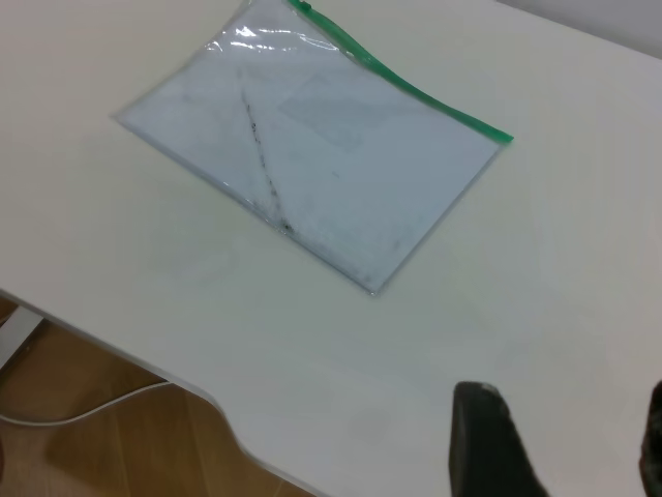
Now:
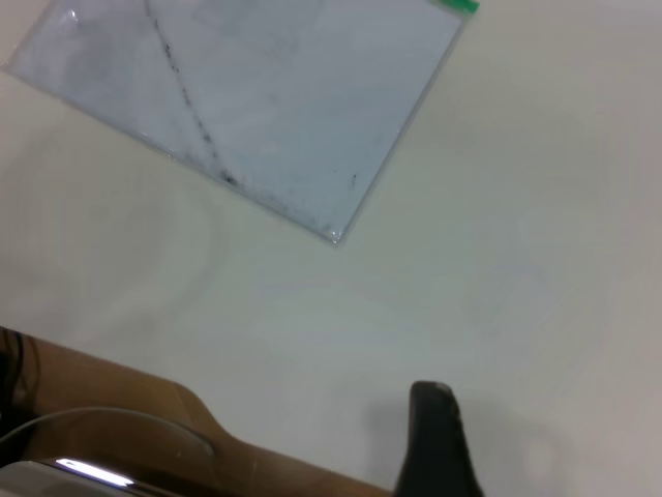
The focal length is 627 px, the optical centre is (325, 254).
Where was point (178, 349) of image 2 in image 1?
[212, 358]
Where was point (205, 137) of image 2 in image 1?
[273, 192]
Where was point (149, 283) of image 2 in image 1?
[198, 297]
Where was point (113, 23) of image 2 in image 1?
[214, 101]
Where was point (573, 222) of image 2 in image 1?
[590, 313]
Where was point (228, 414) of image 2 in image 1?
[247, 426]
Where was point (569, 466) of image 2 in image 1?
out of view
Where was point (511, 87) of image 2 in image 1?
[538, 200]
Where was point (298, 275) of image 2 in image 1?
[335, 314]
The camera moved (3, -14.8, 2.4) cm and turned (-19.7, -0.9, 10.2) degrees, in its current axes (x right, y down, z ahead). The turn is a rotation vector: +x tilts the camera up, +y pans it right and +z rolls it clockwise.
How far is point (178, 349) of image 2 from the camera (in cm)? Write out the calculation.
Same point in image 1: (212, 358)
Lens distortion: small
Without the rotation = (212, 358) rotated by (19.7, 0.9, -10.2) degrees = (223, 159)
Disparity in y = 159 − 349 = -190 px
Pixels from centre = 159 − 254 = -95 px
Depth = (focal length × move down − pixels from centre × move ahead) / disparity = (627 × (-14.8) − (-95) × 2.4) / (-190) = (-9279.6 − (-228)) / (-190) = -9051.6 / (-190) = 47.6 cm
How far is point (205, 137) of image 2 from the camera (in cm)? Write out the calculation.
Same point in image 1: (273, 192)
Lens distortion: small
Without the rotation = (273, 192) rotated by (19.7, 0.9, -10.2) degrees = (247, -31)
Disparity in y = -31 − 137 = -168 px
Pixels from centre = -31 − 254 = -285 px
Depth = (focal length × move down − pixels from centre × move ahead) / disparity = (627 × (-14.8) − (-285) × 2.4) / (-168) = (-9279.6 − (-684)) / (-168) = -8595.6 / (-168) = 51.2 cm
